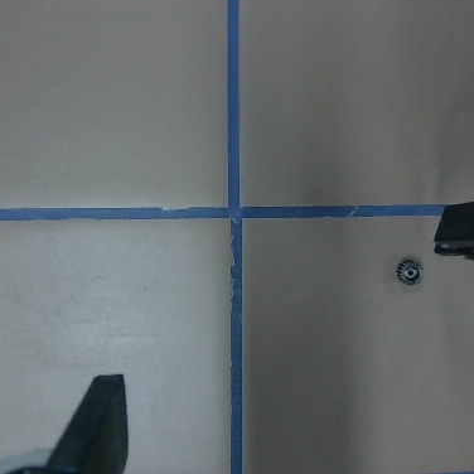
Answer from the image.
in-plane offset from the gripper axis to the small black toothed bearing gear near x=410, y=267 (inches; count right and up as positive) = 4.8, -2.5
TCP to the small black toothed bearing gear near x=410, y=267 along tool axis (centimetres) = 35.0
